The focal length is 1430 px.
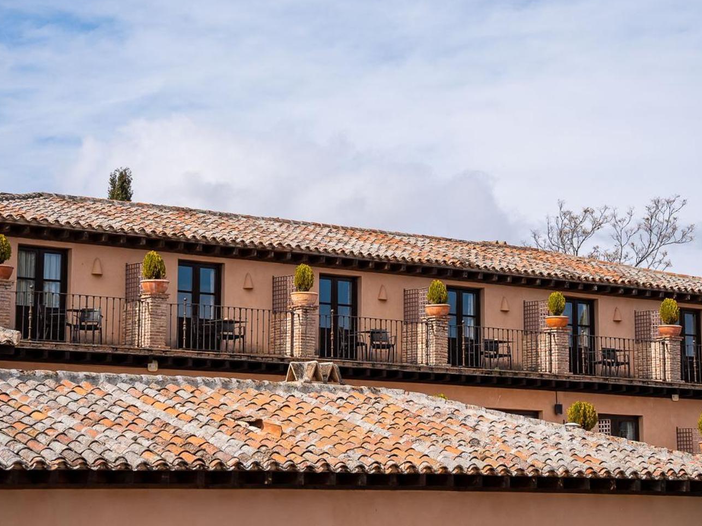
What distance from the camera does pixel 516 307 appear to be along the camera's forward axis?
37.0 meters

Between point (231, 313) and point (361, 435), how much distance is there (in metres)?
14.4

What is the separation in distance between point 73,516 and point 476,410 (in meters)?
7.70

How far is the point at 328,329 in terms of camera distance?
112 ft

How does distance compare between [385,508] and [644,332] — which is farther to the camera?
[644,332]

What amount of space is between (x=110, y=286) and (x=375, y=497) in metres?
14.8

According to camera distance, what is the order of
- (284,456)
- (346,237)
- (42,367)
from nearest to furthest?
(284,456)
(42,367)
(346,237)

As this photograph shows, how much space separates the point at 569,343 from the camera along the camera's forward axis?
36666 millimetres

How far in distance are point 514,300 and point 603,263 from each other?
207 inches

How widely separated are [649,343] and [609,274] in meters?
2.11

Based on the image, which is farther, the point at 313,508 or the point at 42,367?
the point at 42,367

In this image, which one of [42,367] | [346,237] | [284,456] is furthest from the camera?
[346,237]

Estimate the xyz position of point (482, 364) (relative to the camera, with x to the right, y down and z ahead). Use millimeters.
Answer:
(3282, 2537, 35828)

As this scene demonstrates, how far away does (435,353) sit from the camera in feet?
112

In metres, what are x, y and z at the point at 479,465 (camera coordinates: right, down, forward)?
(1.60, 2.52, 17.87)

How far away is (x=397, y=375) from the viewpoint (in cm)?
3367

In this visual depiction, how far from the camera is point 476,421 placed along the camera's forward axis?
20938 millimetres

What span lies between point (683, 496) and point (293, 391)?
579cm

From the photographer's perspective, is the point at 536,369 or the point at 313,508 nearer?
the point at 313,508

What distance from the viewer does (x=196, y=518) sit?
1695 cm

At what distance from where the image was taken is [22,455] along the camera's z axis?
50.6 ft

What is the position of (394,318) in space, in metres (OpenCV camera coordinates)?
(1.06, 1.36, 35.04)

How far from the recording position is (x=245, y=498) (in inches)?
680
